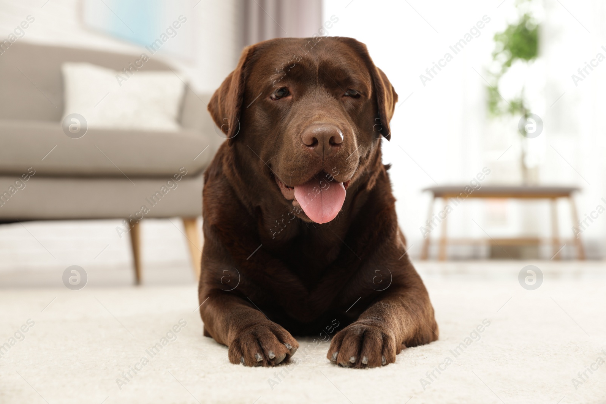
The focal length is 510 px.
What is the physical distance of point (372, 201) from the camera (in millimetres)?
1553

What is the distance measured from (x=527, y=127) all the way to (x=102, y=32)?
4497 mm

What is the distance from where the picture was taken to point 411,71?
565 centimetres

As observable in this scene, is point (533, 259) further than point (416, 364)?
Yes

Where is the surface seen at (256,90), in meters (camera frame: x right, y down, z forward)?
(-0.14, -0.33, 1.53)

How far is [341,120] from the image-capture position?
4.46ft

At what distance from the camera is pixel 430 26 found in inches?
222

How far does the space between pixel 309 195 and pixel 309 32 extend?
5193 millimetres

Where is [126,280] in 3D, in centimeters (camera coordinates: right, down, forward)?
(-114, 51, 332)

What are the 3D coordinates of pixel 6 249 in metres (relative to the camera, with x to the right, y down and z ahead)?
(-2.24, 0.36, 3.89)

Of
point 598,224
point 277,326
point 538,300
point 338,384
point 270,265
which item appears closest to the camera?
point 338,384

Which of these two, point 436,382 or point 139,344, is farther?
point 139,344

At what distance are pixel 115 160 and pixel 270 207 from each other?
4.60ft

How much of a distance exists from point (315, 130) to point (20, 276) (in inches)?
127

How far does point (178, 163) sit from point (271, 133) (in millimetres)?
1332

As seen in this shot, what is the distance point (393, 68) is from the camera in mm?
5660

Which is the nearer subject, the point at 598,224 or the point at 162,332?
the point at 162,332

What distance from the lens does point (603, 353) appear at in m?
1.25

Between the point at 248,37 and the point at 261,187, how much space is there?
543 cm

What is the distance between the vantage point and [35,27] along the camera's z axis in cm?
423

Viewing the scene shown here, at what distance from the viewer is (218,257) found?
1.49 metres

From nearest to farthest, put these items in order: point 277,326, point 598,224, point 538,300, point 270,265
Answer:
1. point 277,326
2. point 270,265
3. point 538,300
4. point 598,224

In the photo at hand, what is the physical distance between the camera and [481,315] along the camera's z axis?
1.87 metres
